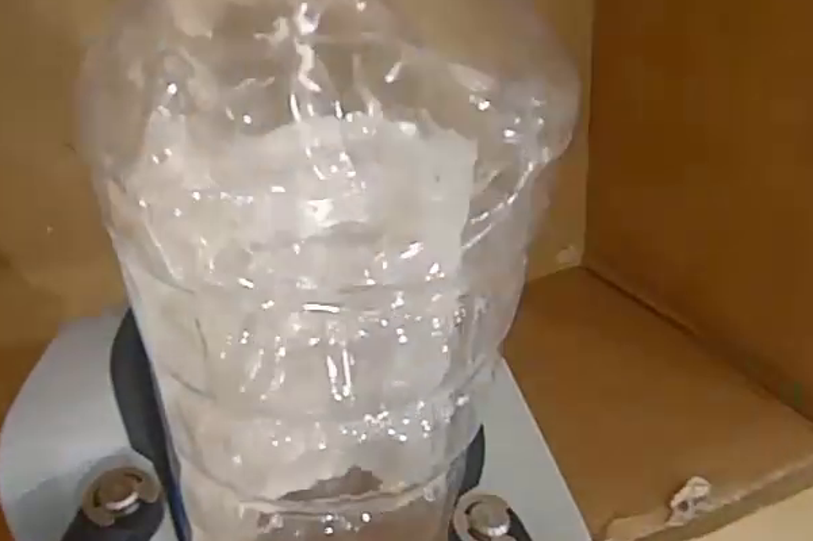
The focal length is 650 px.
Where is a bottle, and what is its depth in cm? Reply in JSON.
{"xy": [330, 108], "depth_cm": 7.1}
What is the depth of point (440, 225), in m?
0.077
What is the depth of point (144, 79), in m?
0.073
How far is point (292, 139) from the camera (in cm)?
7.2
